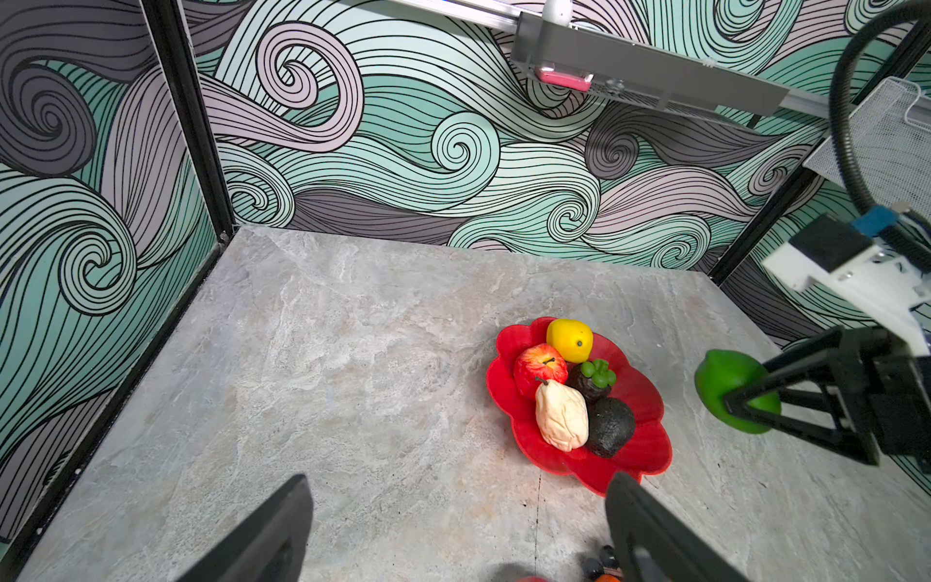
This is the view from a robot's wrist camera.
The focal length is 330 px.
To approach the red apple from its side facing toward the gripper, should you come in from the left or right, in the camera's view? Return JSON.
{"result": "left"}
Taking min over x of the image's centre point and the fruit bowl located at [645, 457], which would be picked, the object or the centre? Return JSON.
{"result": "the centre"}
